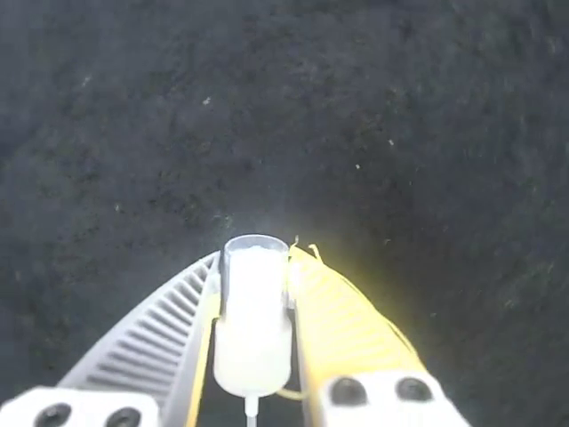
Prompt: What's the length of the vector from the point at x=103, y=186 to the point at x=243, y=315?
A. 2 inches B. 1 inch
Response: A

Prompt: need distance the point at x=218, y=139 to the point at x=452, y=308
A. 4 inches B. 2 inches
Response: A

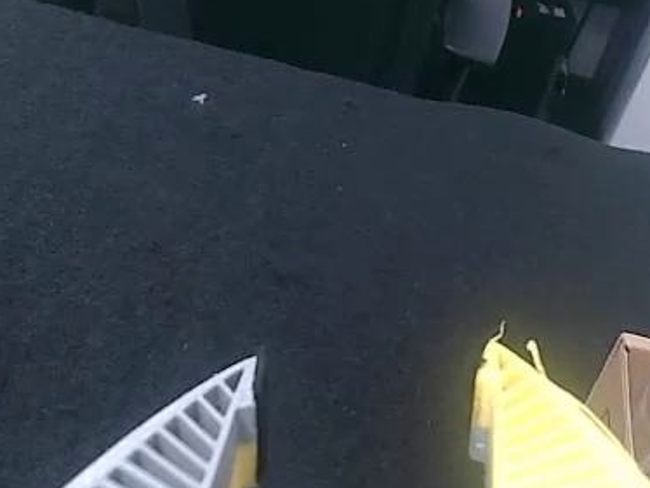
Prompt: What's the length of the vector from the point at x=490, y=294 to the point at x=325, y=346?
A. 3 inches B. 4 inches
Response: B

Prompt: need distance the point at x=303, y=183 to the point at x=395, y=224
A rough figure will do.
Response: 2 inches

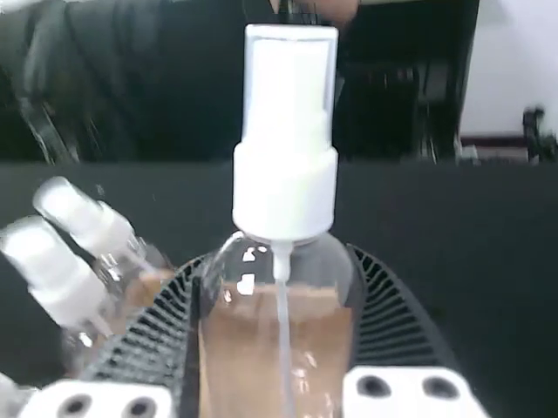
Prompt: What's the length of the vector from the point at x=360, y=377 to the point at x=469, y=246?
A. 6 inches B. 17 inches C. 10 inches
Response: C

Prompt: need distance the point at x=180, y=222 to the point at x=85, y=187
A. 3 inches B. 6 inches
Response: B

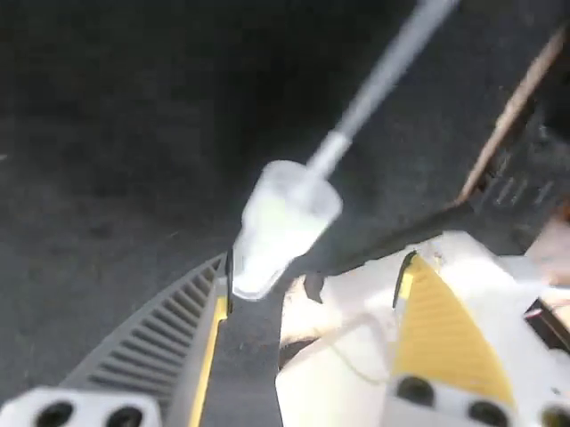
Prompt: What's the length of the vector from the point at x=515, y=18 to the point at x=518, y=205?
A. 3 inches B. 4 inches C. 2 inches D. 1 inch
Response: A

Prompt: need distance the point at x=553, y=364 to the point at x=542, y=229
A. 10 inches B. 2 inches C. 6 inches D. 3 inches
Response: B

